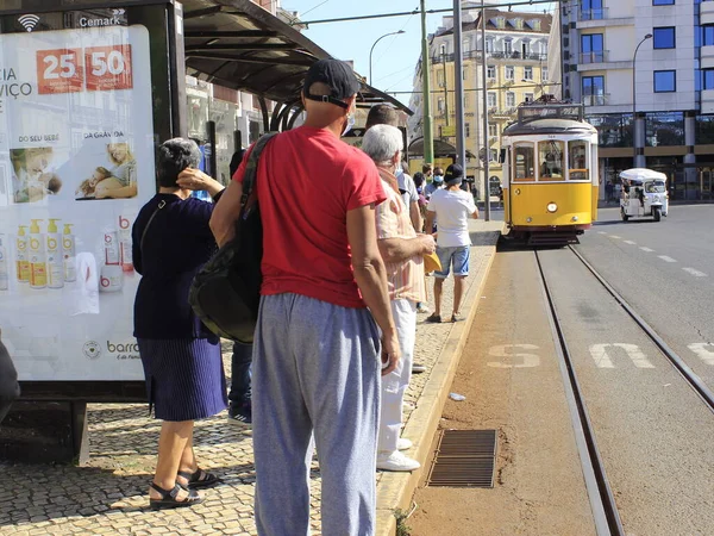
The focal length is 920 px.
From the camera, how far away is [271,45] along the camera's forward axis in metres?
7.55

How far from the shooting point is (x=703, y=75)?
206 ft

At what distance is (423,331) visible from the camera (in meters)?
9.95

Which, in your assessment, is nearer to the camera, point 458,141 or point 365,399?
point 365,399

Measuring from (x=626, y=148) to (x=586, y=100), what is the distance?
445 cm

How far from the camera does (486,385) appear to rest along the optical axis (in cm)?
810

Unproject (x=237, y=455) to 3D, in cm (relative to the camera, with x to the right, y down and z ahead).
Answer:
(-70, 110, 541)

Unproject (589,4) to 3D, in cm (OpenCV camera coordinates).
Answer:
(1620, -1835, 6431)

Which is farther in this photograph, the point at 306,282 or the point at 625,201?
the point at 625,201

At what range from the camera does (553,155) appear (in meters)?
22.8

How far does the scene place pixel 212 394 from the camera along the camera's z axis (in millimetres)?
4574

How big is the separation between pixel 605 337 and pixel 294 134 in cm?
770

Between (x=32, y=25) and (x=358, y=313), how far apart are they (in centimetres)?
293

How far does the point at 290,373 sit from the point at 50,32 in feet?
9.22

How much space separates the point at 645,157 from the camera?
209ft

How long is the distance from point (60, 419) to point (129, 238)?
1120 mm

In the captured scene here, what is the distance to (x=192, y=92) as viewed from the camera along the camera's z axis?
41.4ft

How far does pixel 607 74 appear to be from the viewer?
211 feet

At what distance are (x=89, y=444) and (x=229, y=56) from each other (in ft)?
12.6

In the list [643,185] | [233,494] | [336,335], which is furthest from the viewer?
[643,185]

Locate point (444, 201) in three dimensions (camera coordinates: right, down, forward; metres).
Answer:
(0.95, -0.72, 10.07)

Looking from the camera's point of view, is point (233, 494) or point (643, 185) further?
point (643, 185)

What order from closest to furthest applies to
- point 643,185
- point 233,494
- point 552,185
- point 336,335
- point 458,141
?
point 336,335 < point 233,494 < point 458,141 < point 552,185 < point 643,185
